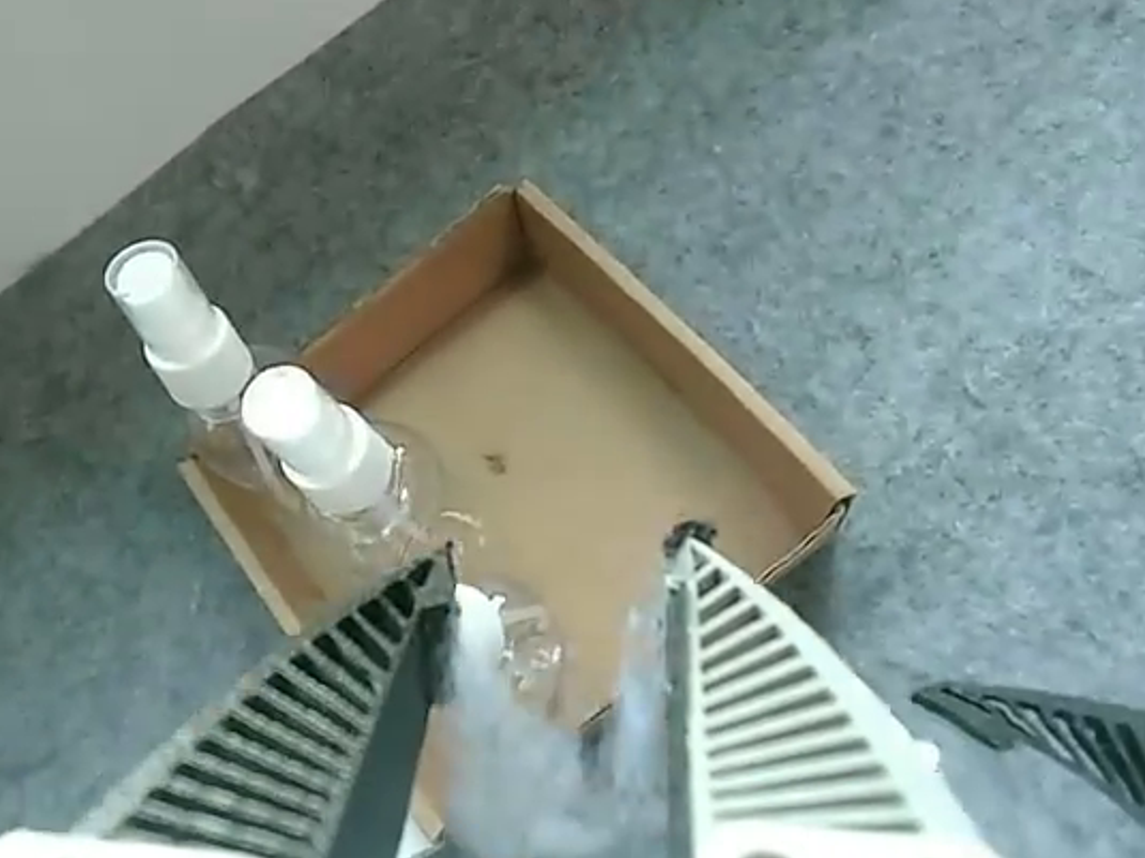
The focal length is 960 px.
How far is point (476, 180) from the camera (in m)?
0.384
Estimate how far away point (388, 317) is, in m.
0.338
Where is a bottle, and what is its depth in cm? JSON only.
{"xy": [195, 354], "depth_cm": 23.3}
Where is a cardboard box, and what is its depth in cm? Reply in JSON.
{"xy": [587, 424], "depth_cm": 33.5}
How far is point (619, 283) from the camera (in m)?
0.305
